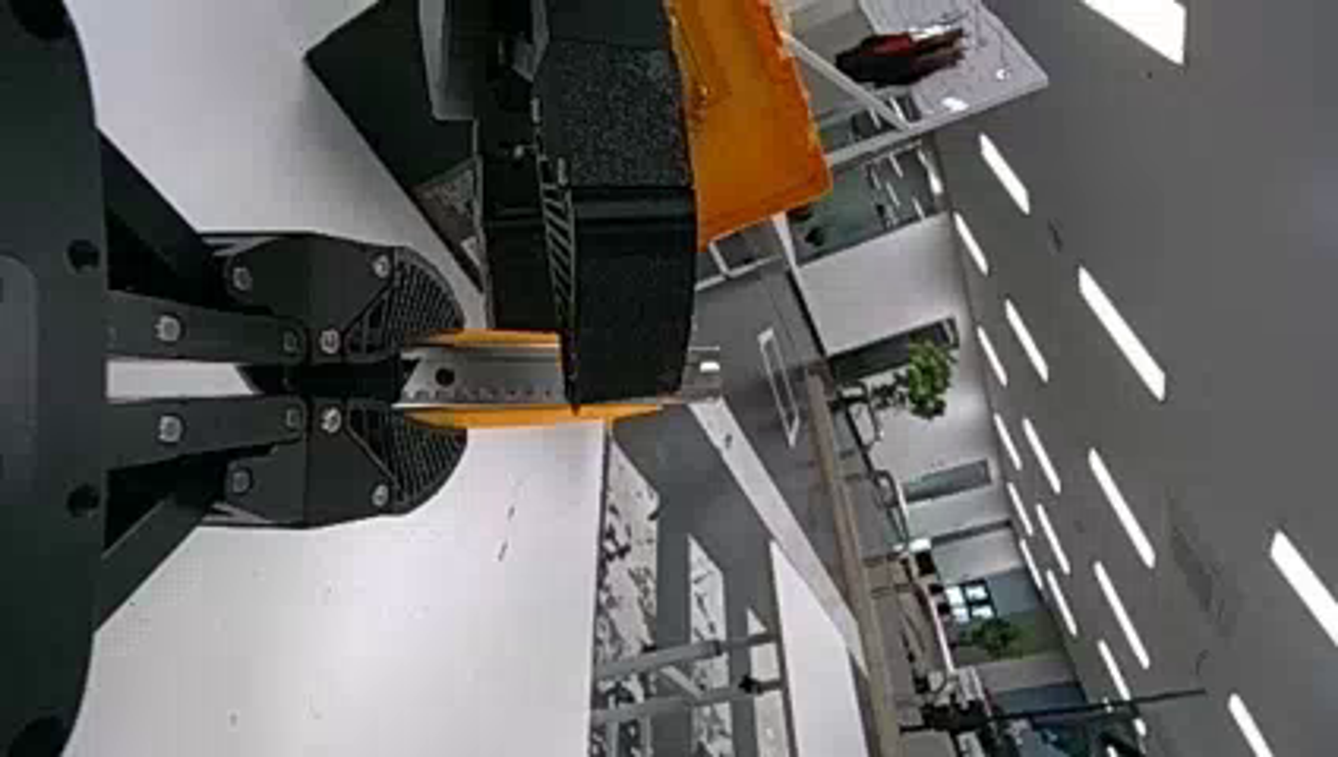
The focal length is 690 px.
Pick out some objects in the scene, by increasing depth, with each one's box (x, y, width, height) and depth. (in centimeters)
1. orange plastic bin: [666, 0, 167, 249], 73.9 cm
2. green potted plant: [962, 618, 60, 41], 1122.4 cm

